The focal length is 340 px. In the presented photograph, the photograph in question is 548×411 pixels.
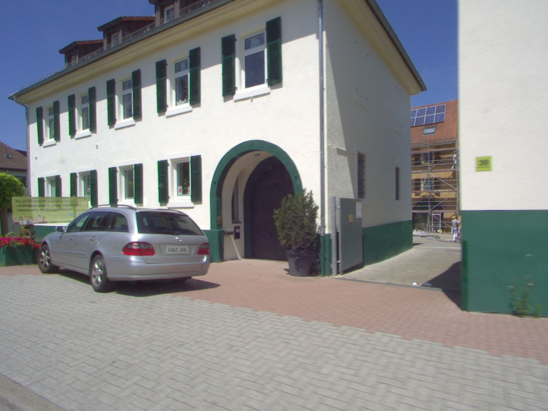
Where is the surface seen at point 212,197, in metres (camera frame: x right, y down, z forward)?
(-2.10, -0.26, 11.47)

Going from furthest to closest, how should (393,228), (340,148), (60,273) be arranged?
(393,228)
(340,148)
(60,273)

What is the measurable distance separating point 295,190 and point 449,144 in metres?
30.9

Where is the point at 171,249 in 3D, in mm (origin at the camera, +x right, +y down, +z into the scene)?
(-1752, 718, 5740)

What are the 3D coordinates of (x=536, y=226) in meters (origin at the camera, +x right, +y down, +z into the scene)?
(3.55, 0.28, 4.61)

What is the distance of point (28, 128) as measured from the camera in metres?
18.7

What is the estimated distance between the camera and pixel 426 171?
35003 mm

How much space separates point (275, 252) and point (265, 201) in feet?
6.05

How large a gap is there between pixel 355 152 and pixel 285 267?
14.0 feet

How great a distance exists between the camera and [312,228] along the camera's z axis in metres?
8.72

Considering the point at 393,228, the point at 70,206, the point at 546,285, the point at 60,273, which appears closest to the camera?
the point at 546,285

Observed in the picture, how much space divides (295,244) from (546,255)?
5134 mm

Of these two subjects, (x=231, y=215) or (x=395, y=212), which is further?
(x=395, y=212)

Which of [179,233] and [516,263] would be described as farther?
[179,233]

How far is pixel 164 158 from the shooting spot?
42.4ft

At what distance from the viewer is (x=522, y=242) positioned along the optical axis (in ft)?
15.4

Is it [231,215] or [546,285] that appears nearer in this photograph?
[546,285]

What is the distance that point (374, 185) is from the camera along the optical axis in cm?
1274

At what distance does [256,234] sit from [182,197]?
3090mm

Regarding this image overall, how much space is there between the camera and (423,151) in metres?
35.2

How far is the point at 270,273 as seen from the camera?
9.33 meters

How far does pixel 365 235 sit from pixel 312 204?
364 centimetres

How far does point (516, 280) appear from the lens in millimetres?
4680
